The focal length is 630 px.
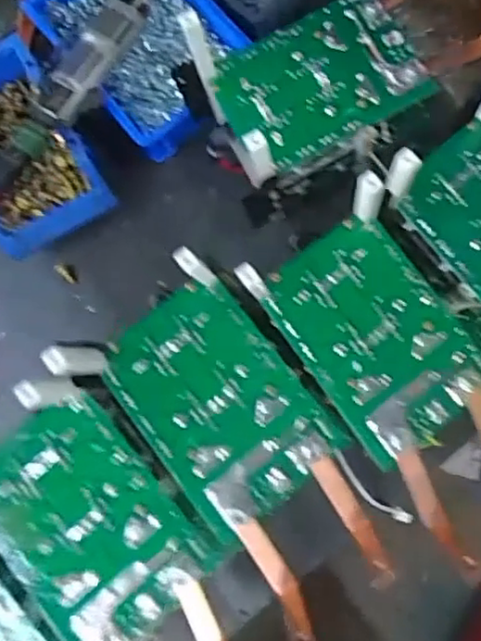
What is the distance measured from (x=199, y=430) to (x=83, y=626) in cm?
14.8

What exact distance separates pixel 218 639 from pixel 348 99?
0.41 m

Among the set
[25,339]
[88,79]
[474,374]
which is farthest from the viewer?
[25,339]

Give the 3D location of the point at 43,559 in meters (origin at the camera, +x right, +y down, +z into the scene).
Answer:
(-0.134, 0.163, 0.494)

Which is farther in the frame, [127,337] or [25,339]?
[25,339]

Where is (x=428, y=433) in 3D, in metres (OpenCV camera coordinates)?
(0.139, 0.080, 0.462)

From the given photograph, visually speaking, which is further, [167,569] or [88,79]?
[88,79]

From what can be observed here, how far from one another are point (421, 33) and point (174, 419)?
3.442 feet

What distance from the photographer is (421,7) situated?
1.16 metres

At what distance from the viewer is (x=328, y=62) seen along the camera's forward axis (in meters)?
0.49

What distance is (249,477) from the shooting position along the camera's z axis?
476 millimetres

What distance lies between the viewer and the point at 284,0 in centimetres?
59.4

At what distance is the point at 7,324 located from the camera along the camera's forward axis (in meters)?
0.64

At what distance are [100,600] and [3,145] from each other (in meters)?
0.42

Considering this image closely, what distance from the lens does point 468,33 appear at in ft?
3.89

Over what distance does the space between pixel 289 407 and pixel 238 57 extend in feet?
0.93

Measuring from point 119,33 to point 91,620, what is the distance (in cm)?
46.6

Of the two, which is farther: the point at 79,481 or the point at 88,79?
the point at 88,79

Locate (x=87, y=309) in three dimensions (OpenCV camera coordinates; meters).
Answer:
(-0.144, -0.015, 0.638)

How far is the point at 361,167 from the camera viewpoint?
57.9 centimetres

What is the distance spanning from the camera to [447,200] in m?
0.47

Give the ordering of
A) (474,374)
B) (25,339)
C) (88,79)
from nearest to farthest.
1. (474,374)
2. (88,79)
3. (25,339)

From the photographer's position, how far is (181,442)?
487mm
